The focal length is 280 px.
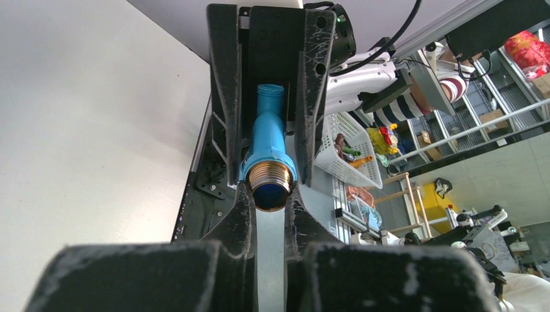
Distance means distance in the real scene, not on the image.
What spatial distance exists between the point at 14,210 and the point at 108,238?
110 millimetres

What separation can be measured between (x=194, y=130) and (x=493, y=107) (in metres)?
4.339

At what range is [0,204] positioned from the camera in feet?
1.073

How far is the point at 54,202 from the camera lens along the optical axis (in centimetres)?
36.5

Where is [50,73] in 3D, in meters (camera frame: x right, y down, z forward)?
(-0.347, -0.129, 0.424)

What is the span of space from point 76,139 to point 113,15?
0.959 feet

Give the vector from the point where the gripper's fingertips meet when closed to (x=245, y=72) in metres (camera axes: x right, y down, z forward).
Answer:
(-0.022, -0.082, 0.063)

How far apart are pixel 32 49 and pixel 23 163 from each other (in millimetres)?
186

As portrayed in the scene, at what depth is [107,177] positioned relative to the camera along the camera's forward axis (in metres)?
0.427

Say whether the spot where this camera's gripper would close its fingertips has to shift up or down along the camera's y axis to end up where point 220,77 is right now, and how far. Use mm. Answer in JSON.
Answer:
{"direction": "up", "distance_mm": 69}

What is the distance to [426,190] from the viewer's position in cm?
422.6

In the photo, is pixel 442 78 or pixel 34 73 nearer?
pixel 34 73

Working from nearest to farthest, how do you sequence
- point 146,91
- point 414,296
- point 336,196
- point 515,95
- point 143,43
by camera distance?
point 414,296 → point 146,91 → point 143,43 → point 336,196 → point 515,95

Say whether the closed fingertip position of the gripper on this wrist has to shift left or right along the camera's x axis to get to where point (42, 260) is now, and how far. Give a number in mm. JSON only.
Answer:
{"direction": "left", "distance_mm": 282}

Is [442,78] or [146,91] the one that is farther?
[442,78]

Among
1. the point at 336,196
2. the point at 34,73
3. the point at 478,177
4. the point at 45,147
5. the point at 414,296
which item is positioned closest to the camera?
the point at 414,296

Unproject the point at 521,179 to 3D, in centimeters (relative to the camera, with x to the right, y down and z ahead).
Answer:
(341.0, 30.7, 384.7)

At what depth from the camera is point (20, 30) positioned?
16.39 inches

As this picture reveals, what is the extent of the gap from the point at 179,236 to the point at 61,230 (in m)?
0.168

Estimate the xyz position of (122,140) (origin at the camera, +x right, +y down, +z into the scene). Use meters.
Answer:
(-0.259, -0.029, 0.468)

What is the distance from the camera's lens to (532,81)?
10.762 ft

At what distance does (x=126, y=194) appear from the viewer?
43.7 centimetres

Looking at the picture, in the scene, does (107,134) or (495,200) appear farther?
(495,200)

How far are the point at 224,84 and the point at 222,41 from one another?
31mm

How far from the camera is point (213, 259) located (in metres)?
0.033

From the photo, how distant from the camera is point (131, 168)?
460 mm

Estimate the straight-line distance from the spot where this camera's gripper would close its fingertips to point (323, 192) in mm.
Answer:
757
